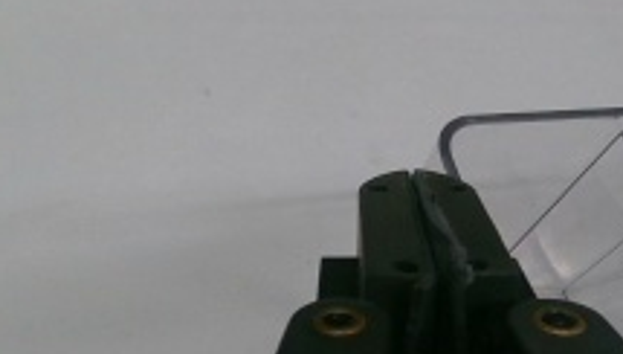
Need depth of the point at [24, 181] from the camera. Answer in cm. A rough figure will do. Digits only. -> 20
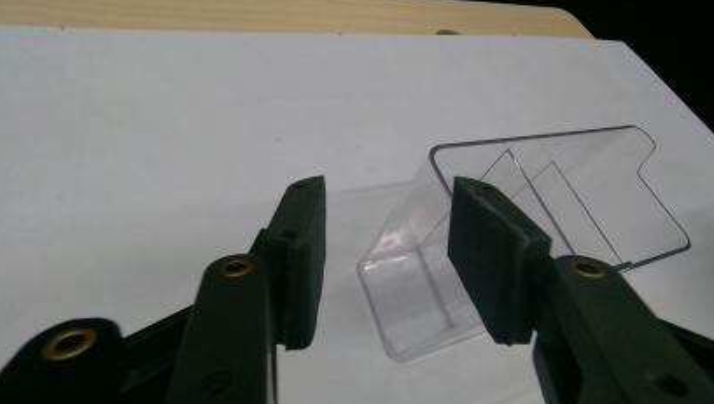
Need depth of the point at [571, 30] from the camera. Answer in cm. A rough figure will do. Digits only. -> 50
